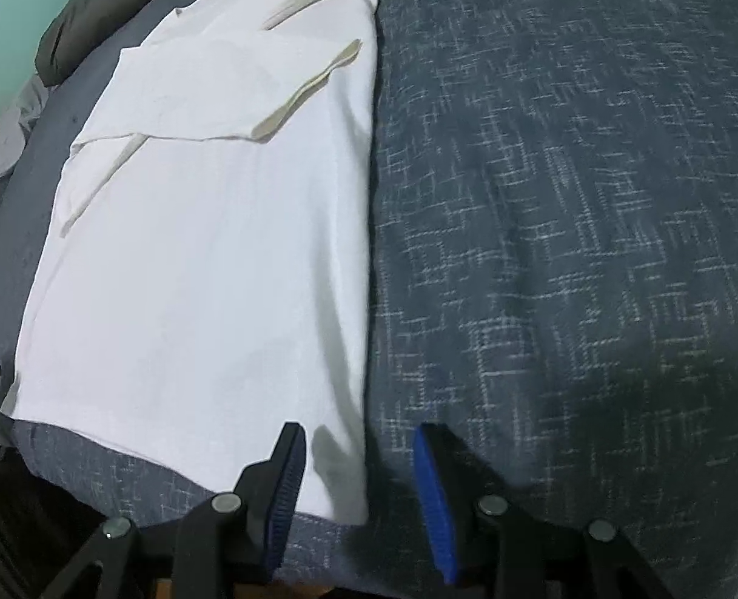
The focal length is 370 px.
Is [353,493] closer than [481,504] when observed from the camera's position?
No

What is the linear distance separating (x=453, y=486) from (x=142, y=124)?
401mm

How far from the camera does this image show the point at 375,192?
168 millimetres

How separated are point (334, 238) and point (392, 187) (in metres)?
0.035

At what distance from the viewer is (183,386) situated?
17.7 cm

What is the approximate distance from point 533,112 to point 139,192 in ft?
0.929

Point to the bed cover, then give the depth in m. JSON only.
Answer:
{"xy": [603, 196], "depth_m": 0.120}

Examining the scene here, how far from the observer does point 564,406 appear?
0.104 meters

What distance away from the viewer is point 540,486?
98 millimetres

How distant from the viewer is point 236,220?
19.6 centimetres

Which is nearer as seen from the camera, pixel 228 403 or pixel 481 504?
pixel 481 504

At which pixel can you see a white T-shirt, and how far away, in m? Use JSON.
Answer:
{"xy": [215, 239], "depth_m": 0.199}

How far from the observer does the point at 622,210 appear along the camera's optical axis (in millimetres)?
114

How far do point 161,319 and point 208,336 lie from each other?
48mm

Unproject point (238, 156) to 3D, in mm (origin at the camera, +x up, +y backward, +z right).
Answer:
(90, -212, -79)

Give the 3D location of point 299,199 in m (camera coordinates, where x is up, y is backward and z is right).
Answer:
(0.050, -0.181, -0.034)

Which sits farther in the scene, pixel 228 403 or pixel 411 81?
pixel 411 81

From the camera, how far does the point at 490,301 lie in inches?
5.04

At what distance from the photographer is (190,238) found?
8.25 inches
